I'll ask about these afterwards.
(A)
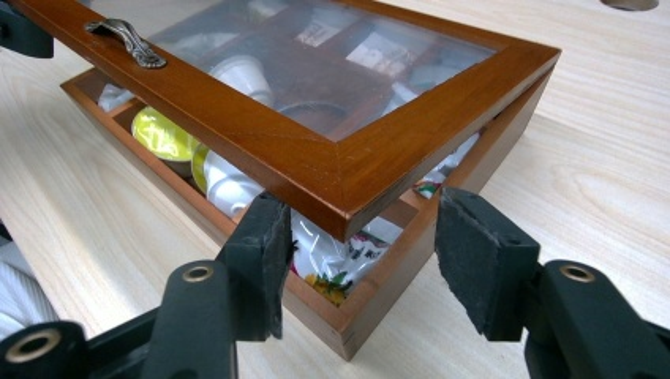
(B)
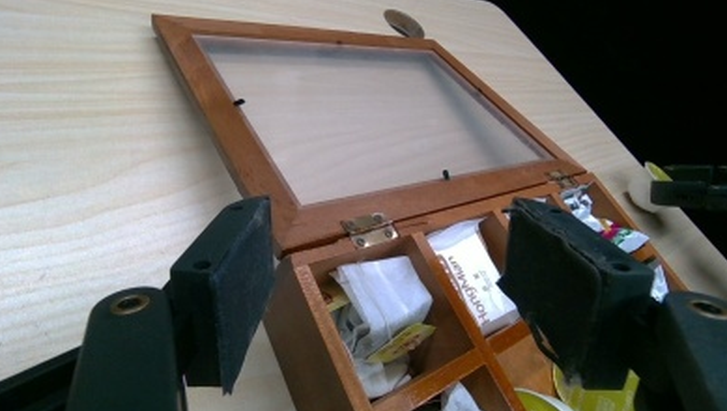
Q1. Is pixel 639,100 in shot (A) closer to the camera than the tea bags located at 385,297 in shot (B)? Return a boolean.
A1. False

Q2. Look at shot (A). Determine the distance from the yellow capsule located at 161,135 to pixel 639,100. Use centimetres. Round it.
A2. 33 cm

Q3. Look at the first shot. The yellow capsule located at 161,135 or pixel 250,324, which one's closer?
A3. Pixel 250,324

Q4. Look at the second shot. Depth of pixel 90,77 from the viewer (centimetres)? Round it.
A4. 22 cm

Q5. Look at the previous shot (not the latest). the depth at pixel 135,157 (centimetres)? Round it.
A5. 20 cm

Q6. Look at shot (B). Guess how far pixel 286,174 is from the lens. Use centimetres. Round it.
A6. 24 cm

